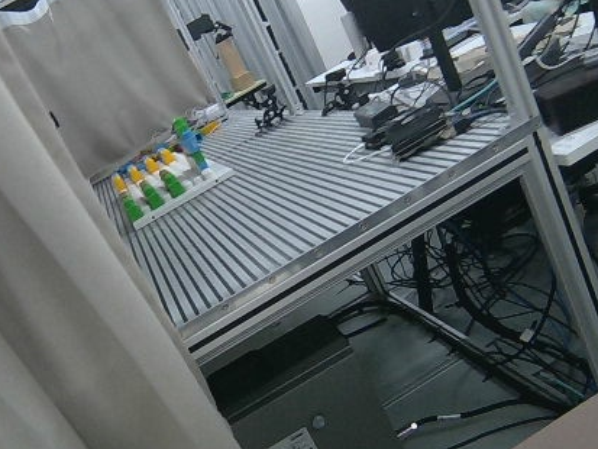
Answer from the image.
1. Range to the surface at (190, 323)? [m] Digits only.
1.019
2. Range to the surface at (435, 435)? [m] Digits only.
1.584
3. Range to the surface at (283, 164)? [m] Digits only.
1.670
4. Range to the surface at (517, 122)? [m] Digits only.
1.045
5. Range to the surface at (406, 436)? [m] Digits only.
1.623
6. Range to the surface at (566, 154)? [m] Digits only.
1.110
